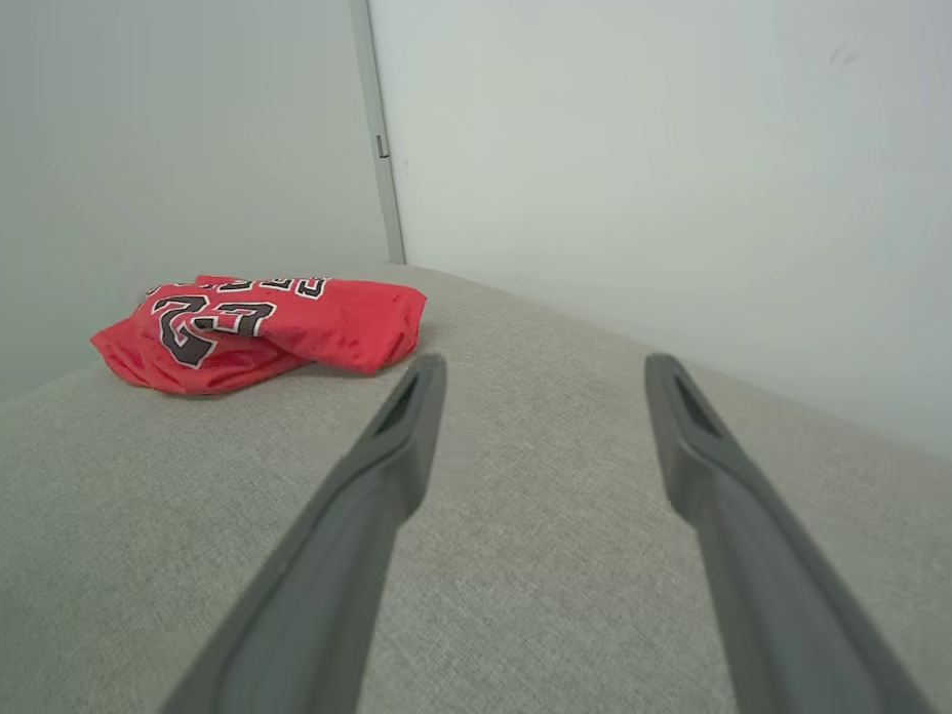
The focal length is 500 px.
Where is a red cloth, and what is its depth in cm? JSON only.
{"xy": [217, 332], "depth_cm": 36.9}
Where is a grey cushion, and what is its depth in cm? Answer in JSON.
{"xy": [94, 510], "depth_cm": 29.4}
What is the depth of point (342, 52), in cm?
74.2
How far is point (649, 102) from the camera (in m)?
0.548
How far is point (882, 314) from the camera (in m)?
0.475
